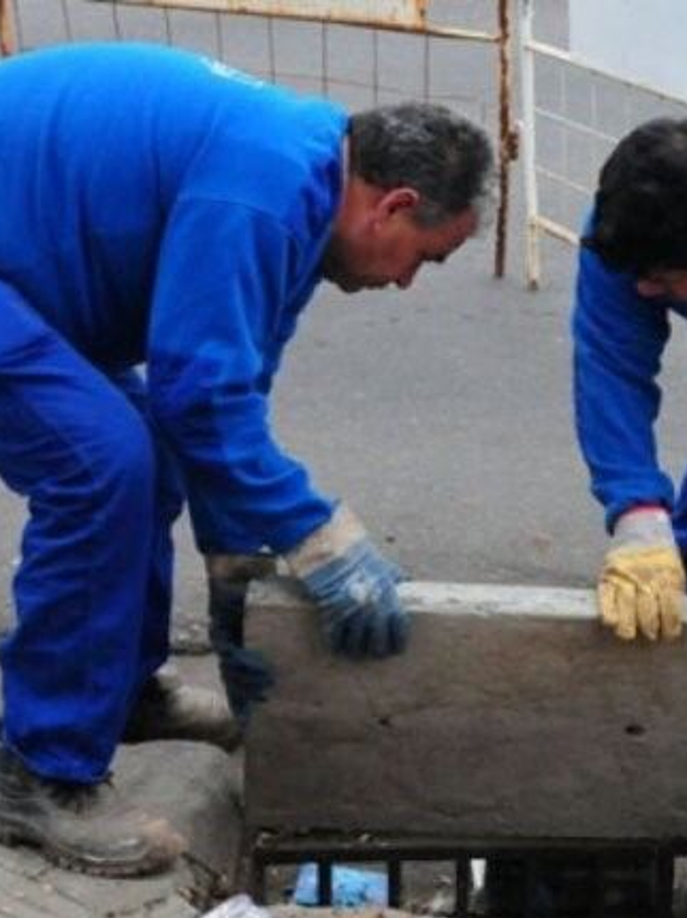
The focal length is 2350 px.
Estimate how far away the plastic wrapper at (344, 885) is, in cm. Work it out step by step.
Endpoints: (293, 884), (388, 887)
Physical size ≈ 19.3 cm
Apparent size = √((388 - 293)² + (887 - 884)²) = 95 px
Depth = focal length × physical size / apparent size = 2350 × 19.3 / 95 = 477.4 cm
